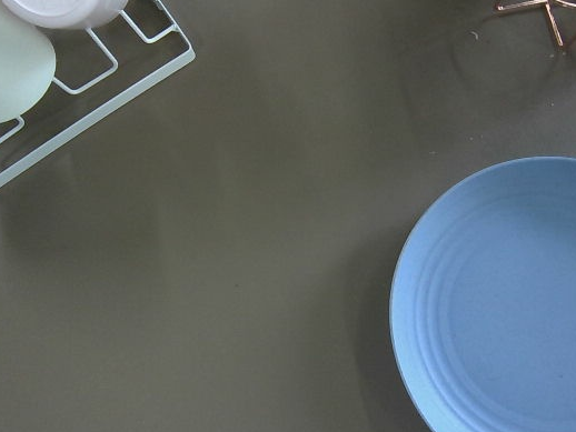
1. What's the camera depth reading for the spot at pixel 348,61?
Roughly 41.8 centimetres
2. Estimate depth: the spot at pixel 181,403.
Roughly 37.4 centimetres
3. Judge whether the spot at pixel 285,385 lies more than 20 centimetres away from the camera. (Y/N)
Y
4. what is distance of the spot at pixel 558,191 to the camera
Roughly 37.6 centimetres
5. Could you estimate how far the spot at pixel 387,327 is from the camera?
Roughly 37.7 centimetres
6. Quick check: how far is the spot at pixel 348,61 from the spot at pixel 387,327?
Roughly 21.1 centimetres
